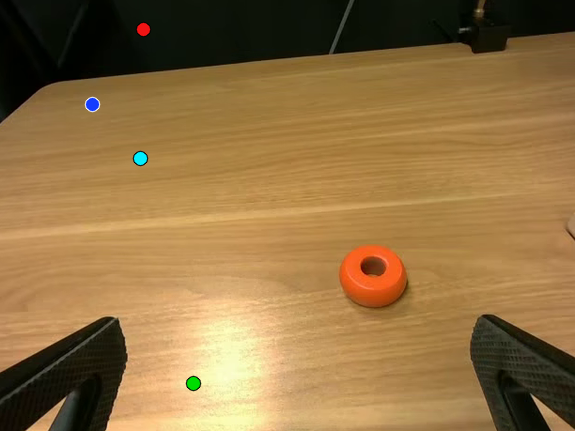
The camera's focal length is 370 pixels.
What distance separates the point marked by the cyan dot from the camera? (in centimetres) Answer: Approximately 39.9 centimetres.
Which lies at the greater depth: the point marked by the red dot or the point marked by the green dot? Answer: The point marked by the red dot.
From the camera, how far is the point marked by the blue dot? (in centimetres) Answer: Approximately 51.5 centimetres.
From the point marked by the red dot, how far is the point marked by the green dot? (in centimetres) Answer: Approximately 58.5 centimetres.
